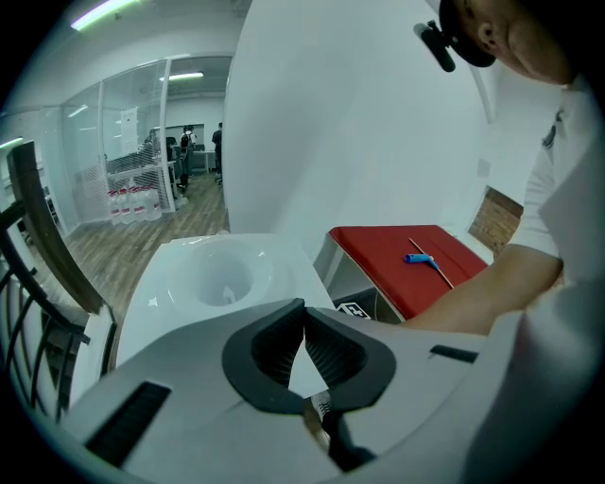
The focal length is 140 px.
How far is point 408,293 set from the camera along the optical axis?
347 millimetres

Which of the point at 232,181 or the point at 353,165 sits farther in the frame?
the point at 353,165

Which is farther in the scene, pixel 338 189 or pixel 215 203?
pixel 215 203

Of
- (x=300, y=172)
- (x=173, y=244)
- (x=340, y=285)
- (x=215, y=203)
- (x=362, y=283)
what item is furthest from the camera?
(x=215, y=203)

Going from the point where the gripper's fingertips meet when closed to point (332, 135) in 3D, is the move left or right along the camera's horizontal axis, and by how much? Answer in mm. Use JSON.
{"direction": "right", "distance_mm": 81}

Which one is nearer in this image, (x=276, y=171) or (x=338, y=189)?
(x=276, y=171)

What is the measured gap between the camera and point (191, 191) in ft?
8.77

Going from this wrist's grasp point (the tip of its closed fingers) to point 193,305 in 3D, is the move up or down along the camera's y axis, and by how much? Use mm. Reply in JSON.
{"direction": "down", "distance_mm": 27}

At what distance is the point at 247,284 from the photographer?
0.612ft

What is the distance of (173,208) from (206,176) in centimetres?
266.6

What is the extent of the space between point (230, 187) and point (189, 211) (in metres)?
2.31

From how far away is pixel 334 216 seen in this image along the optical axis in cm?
56.1

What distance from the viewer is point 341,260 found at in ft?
2.04

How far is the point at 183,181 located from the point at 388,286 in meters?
4.22

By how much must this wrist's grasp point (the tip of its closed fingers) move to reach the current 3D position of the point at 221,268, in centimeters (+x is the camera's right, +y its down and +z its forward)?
(-12.9, -0.7, 8.3)

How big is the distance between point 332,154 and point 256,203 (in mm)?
285

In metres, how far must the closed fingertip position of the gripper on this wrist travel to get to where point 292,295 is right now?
0.09

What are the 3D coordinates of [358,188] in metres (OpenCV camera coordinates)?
(0.218, -0.193, 0.524)

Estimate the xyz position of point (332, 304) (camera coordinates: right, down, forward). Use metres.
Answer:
(0.044, 0.101, 0.200)

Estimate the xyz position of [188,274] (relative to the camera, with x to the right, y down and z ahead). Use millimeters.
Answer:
(-161, 52, 166)

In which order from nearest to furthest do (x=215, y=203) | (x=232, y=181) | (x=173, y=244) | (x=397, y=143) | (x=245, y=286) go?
(x=245, y=286) → (x=173, y=244) → (x=232, y=181) → (x=397, y=143) → (x=215, y=203)

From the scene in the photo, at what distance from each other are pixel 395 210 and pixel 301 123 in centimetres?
63.6

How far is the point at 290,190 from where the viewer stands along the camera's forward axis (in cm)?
43.7

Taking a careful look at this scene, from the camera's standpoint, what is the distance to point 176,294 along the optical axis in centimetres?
13.7

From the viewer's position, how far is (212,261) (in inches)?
7.72

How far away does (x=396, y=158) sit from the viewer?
1.640ft

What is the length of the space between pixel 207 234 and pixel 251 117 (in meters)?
1.68
